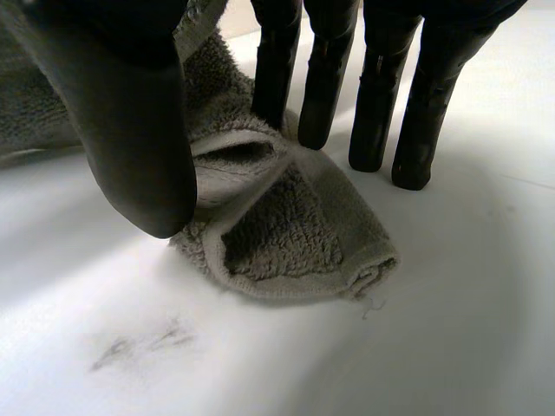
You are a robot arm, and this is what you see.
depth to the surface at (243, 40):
654 mm
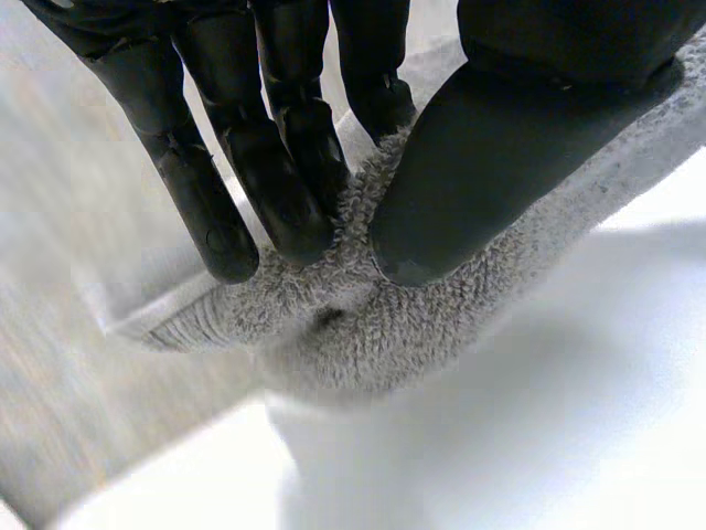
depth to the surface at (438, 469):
365 mm
